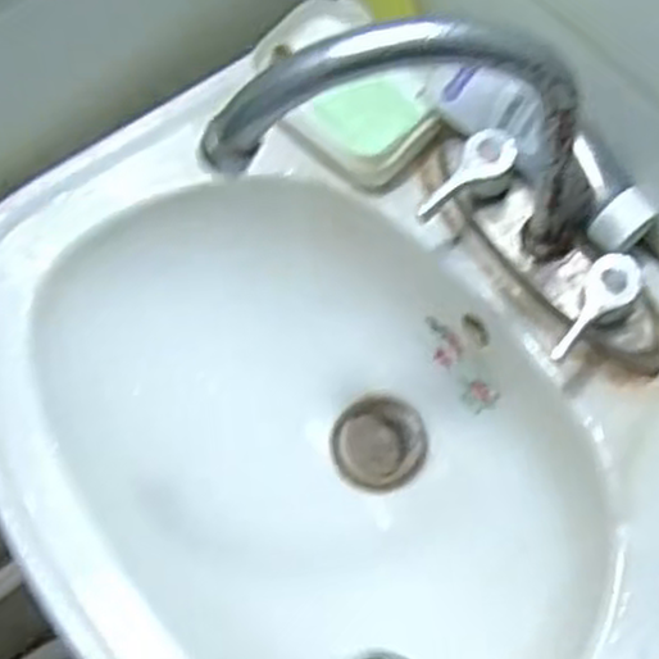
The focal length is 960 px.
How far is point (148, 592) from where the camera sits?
58.0 centimetres

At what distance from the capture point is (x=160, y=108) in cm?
63.3

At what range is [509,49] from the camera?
37.0 cm

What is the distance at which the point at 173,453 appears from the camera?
0.62 meters

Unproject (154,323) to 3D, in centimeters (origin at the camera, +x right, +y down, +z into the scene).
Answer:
(-11.3, -0.3, 63.1)

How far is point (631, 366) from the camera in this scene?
0.53m

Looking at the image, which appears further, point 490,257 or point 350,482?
point 350,482

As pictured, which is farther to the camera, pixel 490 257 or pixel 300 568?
pixel 300 568

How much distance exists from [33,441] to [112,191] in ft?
0.54

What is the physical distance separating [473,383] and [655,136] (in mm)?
207

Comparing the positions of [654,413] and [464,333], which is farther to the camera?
[464,333]

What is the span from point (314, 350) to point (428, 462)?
0.361ft

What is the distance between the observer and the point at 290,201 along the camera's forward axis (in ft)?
2.16

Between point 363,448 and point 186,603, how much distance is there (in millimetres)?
151

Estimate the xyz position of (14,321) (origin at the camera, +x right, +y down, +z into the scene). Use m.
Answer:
(-0.190, -0.004, 0.589)

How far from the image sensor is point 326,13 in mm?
616

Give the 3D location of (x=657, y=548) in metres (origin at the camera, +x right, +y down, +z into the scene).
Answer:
(0.178, 0.119, 0.511)

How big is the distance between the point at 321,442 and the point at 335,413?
0.02 meters

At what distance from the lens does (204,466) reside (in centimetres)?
62.9

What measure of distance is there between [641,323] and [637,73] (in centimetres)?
13.4

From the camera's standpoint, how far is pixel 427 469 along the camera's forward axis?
0.65 m
